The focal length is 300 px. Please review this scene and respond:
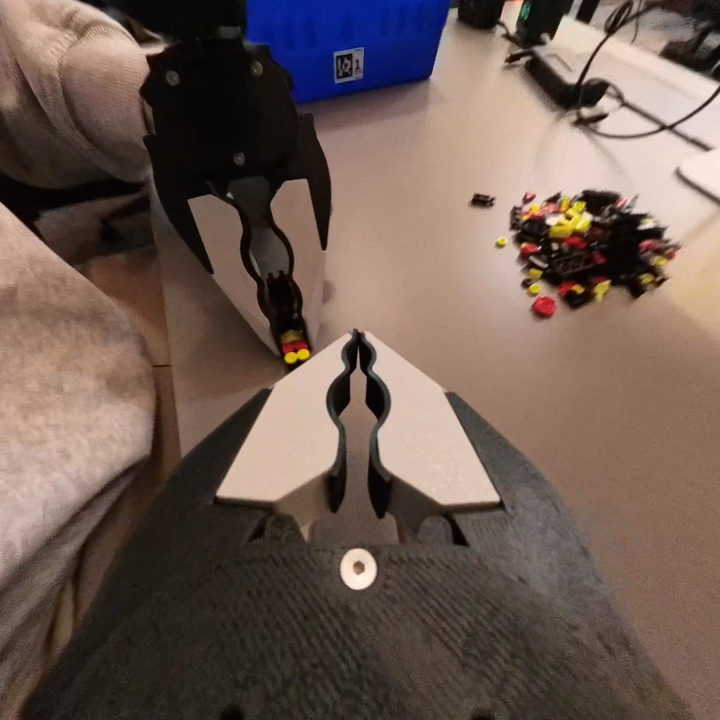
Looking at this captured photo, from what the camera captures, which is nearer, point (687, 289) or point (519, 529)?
point (519, 529)

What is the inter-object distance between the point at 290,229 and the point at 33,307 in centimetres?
14.9

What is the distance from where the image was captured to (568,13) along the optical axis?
2.144 metres

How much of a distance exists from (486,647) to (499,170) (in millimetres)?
393

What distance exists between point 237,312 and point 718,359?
34.3 cm

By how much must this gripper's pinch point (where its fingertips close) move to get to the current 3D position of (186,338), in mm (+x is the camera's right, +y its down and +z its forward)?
(-124, -1, 64)

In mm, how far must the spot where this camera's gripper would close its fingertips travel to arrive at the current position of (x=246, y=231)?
96

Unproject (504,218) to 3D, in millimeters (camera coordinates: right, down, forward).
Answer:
(136, -133, 284)

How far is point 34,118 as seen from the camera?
0.748 feet

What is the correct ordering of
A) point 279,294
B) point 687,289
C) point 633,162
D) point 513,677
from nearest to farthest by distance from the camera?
point 513,677 < point 279,294 < point 687,289 < point 633,162

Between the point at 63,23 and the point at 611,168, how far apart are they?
0.493 meters

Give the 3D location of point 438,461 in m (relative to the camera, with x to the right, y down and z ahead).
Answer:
(0.019, 0.024, 0.072)

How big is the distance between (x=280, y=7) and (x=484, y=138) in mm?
252

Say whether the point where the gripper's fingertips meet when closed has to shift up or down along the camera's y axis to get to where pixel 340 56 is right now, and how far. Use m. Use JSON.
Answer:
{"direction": "up", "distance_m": 0.352}

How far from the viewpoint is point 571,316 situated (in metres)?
0.227

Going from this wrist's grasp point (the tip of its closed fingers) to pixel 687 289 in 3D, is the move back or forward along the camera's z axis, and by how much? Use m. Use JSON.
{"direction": "forward", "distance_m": 0.088}

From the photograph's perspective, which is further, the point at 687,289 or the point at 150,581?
the point at 687,289

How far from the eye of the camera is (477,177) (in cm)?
31.5

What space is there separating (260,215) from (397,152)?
0.692 feet

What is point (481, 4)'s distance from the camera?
0.513 m

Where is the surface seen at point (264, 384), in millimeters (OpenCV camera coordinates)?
(-63, 16, 200)

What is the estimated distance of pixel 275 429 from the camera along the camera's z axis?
81mm

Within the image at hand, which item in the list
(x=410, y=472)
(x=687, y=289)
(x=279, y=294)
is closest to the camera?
(x=410, y=472)

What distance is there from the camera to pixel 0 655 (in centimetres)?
12.8

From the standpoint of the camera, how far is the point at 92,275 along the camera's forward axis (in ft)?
0.914

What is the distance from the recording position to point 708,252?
0.857 feet
